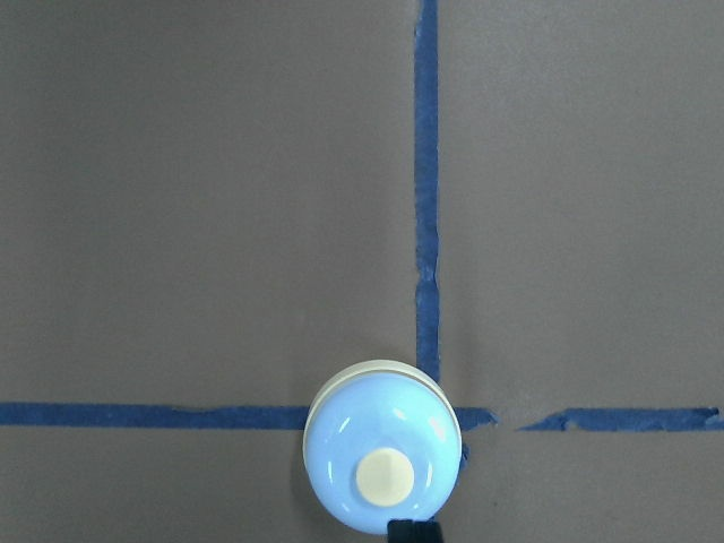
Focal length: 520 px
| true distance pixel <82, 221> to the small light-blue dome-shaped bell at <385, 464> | 160 millimeters |
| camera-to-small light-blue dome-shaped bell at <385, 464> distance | 180 millimeters |
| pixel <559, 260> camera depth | 223 millimeters |
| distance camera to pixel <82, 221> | 222 millimeters |
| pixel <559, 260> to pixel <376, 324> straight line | 83 millimeters |
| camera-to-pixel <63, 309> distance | 222 millimeters |
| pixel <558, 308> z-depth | 223 millimeters |
